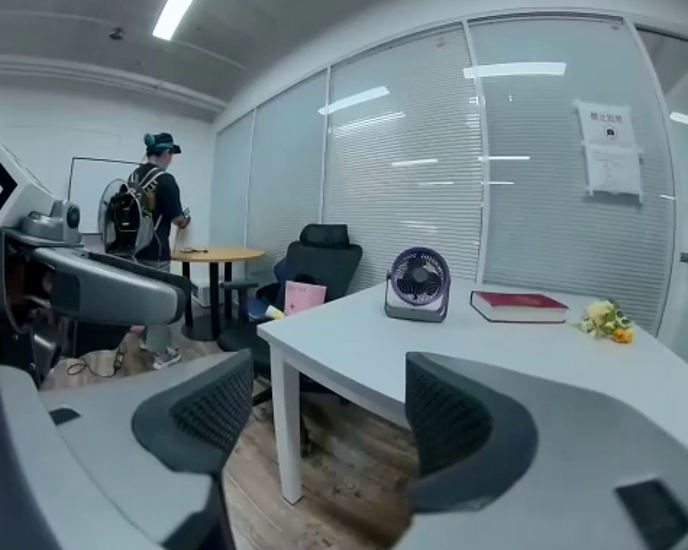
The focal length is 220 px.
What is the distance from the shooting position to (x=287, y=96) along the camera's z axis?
1.695m

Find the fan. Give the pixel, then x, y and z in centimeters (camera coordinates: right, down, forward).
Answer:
(419, 284), at (19.8, 2.7, 57.0)

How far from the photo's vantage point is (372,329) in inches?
20.72

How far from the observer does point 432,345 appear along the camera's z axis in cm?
45.8

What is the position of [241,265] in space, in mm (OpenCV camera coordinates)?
(-1218, -94, 2428)

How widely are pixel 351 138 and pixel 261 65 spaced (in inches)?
77.66

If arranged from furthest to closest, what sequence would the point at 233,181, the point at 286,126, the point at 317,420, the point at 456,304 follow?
1. the point at 233,181
2. the point at 286,126
3. the point at 317,420
4. the point at 456,304

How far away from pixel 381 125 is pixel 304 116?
802 millimetres

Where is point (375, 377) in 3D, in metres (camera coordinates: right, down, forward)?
(0.053, 0.166, 0.345)

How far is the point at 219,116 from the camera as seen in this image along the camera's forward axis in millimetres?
2542

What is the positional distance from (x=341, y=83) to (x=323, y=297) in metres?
1.657

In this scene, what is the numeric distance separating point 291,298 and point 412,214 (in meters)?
0.864

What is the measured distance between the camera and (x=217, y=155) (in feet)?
8.565

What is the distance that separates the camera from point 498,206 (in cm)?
98.1

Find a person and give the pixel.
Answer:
(160, 220)

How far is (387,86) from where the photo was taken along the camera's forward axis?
1170mm

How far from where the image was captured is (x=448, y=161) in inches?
42.61

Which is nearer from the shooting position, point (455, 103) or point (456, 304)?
point (456, 304)

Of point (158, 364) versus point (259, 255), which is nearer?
point (158, 364)
